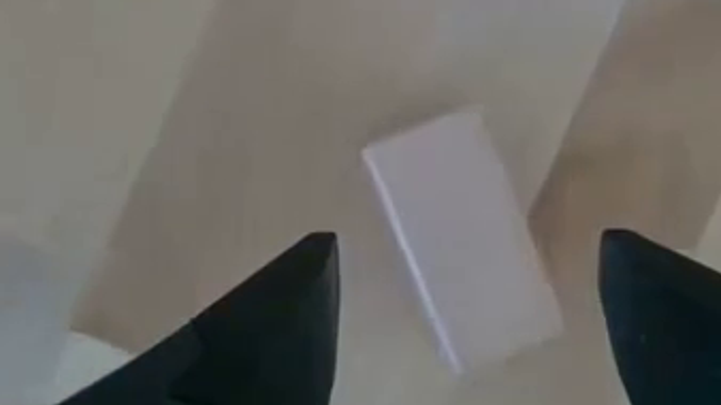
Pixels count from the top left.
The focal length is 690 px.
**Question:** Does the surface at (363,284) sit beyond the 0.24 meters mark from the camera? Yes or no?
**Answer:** No

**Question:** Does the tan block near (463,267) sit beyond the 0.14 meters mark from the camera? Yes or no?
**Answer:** Yes

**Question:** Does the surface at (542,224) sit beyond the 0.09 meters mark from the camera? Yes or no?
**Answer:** Yes

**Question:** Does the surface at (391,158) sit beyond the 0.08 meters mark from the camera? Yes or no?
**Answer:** Yes

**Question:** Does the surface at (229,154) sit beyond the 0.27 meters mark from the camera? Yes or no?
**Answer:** No

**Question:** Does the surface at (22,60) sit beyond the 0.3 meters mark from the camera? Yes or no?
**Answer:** No

